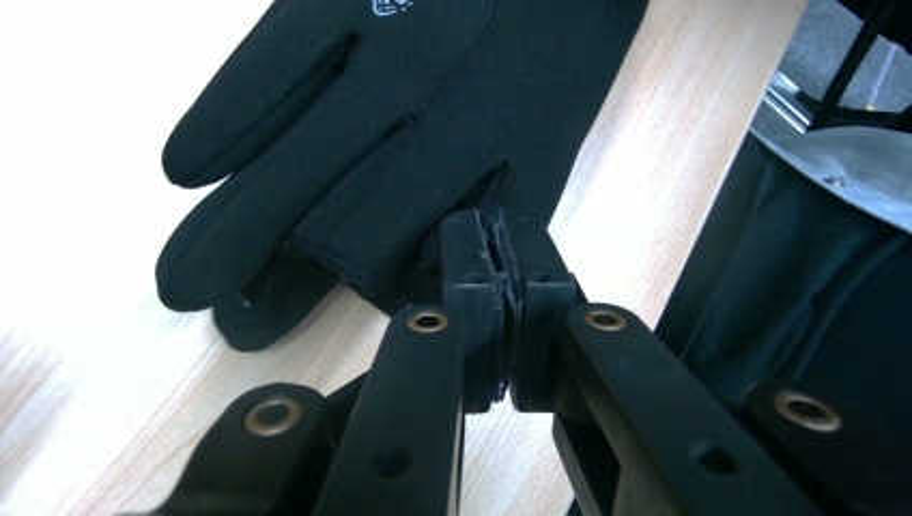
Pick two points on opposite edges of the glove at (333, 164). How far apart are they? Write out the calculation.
Physical size: about 13.2 cm
Edge pixels: (164, 164), (571, 164)
Apparent size = 571 - 164 = 407 px
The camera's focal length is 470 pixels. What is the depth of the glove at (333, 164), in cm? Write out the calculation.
Distance from the camera = focal length * physical size / apparent size = 470 * 13.2 / 407 = 15.2 cm
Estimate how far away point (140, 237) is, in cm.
15.3
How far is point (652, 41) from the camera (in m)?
0.219
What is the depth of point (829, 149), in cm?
27.1
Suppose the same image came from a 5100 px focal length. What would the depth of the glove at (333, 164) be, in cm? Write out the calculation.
Distance from the camera = focal length * physical size / apparent size = 5100 * 13.2 / 407 = 165.4 cm
